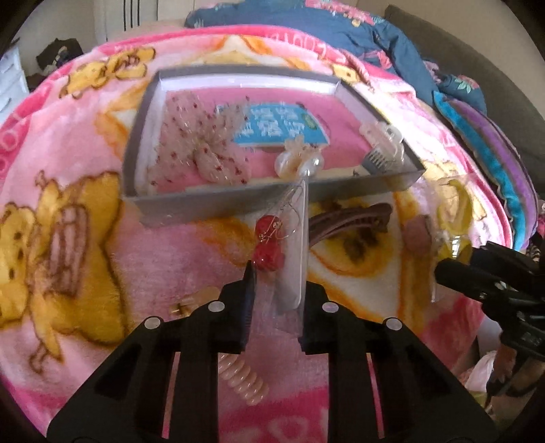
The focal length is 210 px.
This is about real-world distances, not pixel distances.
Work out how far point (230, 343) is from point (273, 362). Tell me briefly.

About 0.063 metres, straight-line.

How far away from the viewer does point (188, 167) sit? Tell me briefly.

I'd say 0.153 metres.

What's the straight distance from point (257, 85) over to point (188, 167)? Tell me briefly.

approx 0.207 metres

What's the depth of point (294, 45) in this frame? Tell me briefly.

Maybe 0.382 metres.

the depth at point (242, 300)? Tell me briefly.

Roughly 0.084 metres from the viewpoint.

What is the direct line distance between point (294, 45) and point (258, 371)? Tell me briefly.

About 0.585 metres apart.

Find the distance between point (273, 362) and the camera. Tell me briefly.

Around 0.106 metres.

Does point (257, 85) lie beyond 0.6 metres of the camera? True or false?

false

